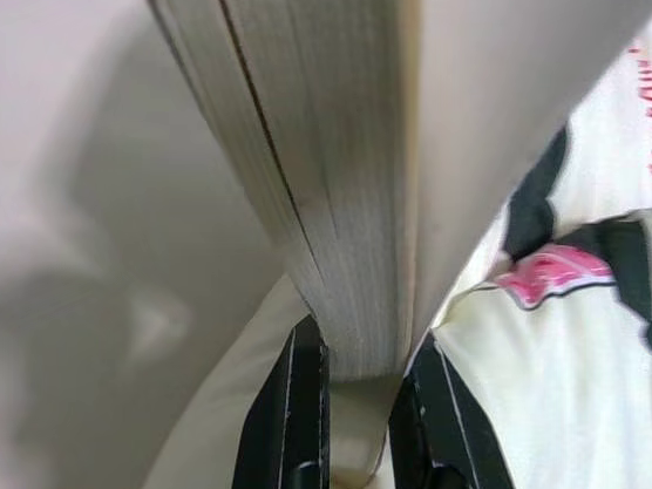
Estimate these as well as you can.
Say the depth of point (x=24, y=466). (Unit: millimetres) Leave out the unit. 163
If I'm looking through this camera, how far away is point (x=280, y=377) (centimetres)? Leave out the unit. 8.0
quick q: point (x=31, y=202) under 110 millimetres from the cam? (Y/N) N.
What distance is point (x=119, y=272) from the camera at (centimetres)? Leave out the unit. 19.9
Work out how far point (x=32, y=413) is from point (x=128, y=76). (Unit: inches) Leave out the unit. 6.1
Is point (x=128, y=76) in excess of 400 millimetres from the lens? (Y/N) N.
